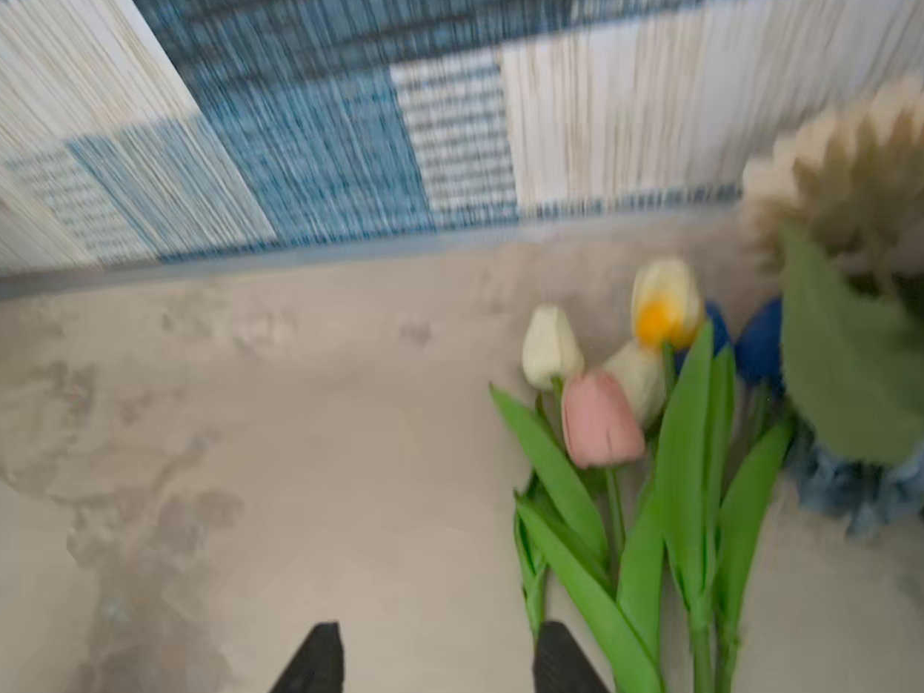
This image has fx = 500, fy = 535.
fingertips—the tulips at x=604, y=419 distance?
16.0 cm
Up or down, in the image from the gripper's camera, to point the fingers at the cream sunflower at x=867, y=156?
Up
Give the horizontal offset in the image from the fingertips to the cream sunflower at x=867, y=156.
18.2 cm right
The cream sunflower at x=867, y=156 is how far from the camera?
20.9 cm
